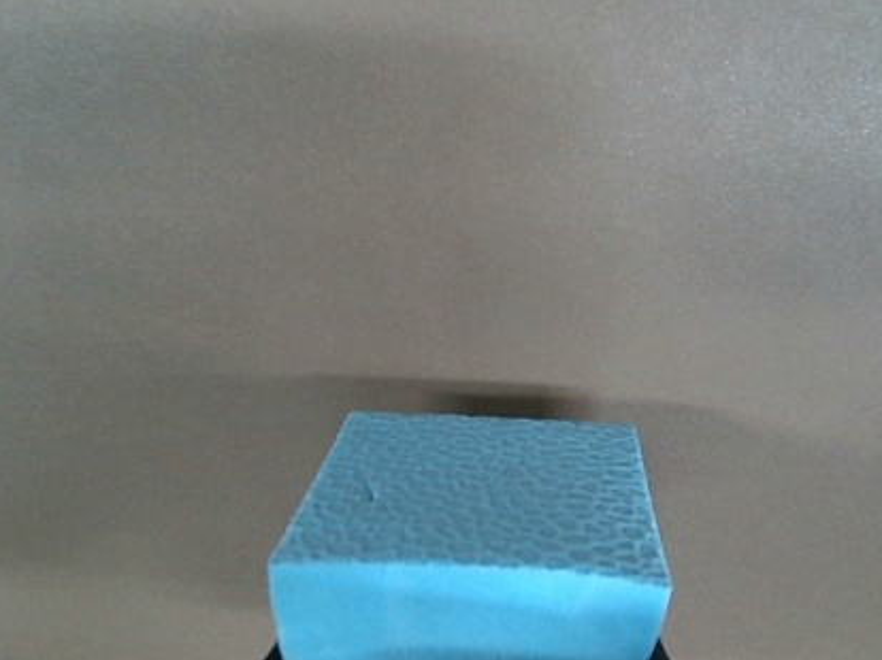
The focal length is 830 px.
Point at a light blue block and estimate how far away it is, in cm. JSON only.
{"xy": [469, 584], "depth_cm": 11.8}
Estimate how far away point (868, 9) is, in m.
0.176
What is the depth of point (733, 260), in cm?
19.0
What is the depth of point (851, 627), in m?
0.217
